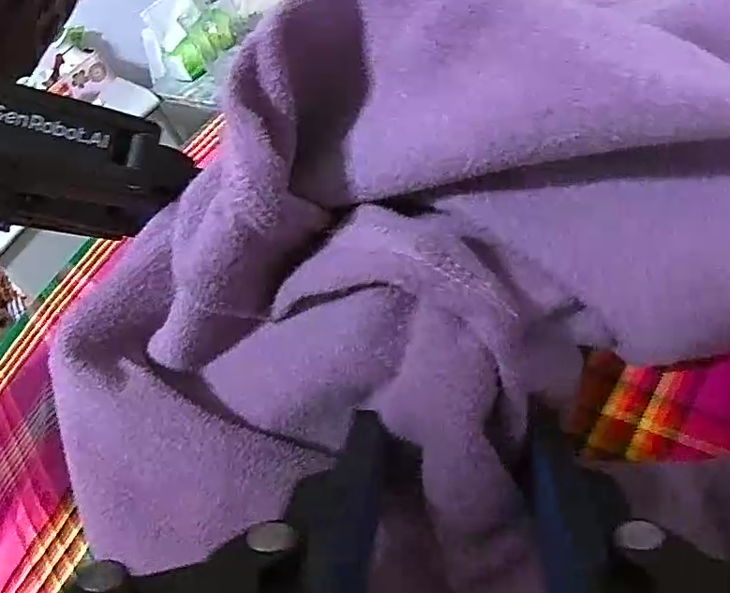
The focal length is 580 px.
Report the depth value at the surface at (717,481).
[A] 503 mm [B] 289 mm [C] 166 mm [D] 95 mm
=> [D] 95 mm
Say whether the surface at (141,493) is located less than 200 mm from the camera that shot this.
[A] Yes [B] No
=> [A] Yes
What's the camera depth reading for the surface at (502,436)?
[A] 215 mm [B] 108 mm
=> [B] 108 mm
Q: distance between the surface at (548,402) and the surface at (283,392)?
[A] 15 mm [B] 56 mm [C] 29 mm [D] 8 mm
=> [B] 56 mm
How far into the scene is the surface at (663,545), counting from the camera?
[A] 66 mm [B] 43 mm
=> [A] 66 mm
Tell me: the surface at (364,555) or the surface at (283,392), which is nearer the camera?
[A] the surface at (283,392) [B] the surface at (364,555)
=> [B] the surface at (364,555)
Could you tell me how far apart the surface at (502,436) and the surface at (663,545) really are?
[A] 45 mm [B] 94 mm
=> [A] 45 mm
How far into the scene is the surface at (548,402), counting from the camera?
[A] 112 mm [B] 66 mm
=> [A] 112 mm
